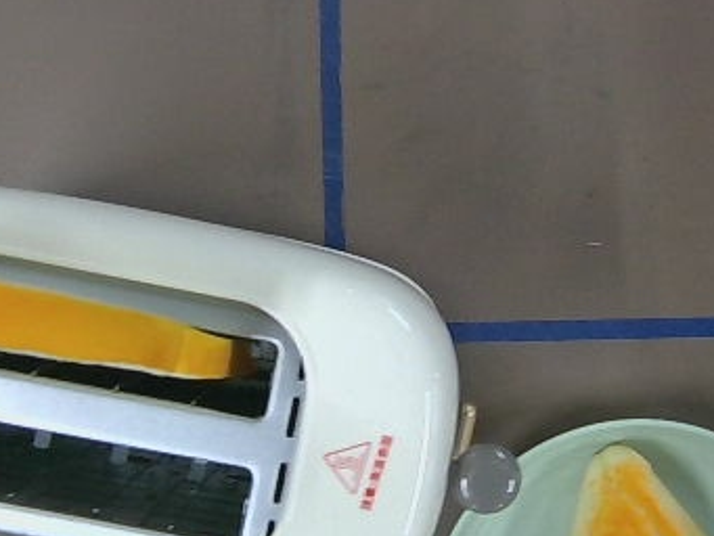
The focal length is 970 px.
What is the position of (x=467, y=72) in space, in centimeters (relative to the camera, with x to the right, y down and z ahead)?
(5.4, -9.4, 46.8)

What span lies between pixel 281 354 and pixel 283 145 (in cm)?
17.9

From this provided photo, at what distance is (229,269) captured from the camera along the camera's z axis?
31.7 cm

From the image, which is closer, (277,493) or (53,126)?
(277,493)

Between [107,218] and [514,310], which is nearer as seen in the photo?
[107,218]

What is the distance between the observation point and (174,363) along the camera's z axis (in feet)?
0.876

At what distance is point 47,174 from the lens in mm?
481

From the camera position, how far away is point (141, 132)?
47.8 centimetres

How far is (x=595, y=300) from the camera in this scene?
1.544 ft

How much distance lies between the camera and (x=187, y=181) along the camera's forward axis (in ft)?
1.567

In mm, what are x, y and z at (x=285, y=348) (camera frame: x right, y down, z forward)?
(-23, 26, 319)

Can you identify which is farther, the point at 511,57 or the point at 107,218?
the point at 511,57

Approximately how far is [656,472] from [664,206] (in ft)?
0.429

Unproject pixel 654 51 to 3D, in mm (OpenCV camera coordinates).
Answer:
(143, -105, 463)

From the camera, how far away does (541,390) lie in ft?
1.554

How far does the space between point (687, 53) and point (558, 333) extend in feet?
0.490

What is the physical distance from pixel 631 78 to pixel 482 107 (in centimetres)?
7.3

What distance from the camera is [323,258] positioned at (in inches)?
12.77

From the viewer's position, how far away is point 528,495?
47.1cm

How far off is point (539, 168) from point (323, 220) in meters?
0.108

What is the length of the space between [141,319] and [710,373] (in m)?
0.317

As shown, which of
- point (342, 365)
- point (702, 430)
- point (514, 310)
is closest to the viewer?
point (342, 365)

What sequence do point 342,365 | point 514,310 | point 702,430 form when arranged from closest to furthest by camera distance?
point 342,365, point 702,430, point 514,310
